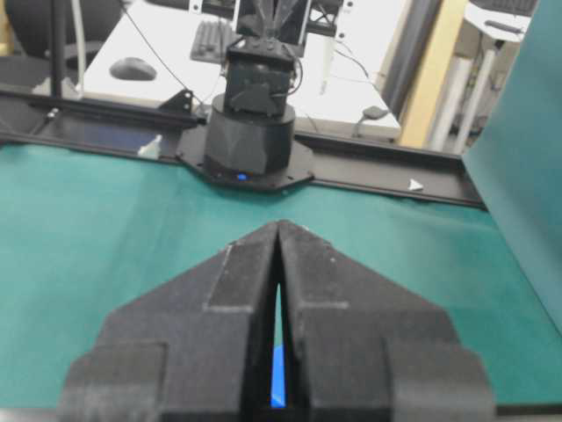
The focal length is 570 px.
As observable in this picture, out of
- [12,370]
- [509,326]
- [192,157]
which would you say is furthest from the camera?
[192,157]

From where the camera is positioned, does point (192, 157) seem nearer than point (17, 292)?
No

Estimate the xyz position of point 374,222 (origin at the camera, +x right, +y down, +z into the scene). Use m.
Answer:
(0.127, 0.005, 0.744)

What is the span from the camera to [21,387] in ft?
1.43

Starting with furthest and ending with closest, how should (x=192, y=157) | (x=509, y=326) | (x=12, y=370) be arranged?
(x=192, y=157)
(x=509, y=326)
(x=12, y=370)

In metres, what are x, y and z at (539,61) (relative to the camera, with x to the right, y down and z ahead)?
(0.313, -0.189, 0.680)

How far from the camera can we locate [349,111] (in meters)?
1.24

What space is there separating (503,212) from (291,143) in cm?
29.9

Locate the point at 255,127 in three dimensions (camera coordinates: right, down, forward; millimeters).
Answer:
(-27, -115, 712)

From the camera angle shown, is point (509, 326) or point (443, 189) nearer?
point (509, 326)

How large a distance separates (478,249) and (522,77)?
0.22m

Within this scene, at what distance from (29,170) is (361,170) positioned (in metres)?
0.47

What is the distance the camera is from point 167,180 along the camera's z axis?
74.3 centimetres

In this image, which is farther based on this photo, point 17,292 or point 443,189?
point 443,189

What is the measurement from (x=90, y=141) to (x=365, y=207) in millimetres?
397

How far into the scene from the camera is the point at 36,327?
49.0 cm

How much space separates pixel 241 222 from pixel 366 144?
0.33 metres

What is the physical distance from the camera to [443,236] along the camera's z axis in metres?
0.74

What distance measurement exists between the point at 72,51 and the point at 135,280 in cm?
116.8

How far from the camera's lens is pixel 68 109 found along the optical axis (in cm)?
88.9

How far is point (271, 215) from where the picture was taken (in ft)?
2.34

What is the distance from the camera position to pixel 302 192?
2.555ft

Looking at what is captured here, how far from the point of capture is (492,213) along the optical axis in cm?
79.6
